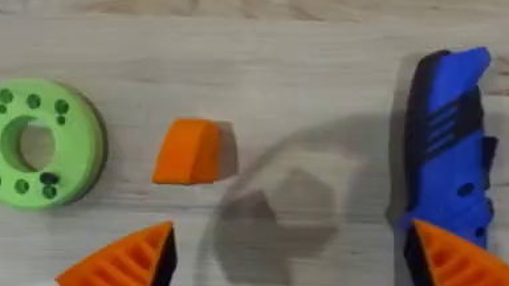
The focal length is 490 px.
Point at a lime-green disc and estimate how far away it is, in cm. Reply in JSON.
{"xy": [21, 101], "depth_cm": 32.0}
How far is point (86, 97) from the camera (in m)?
0.340
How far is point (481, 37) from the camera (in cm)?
32.8
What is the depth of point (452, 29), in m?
0.328
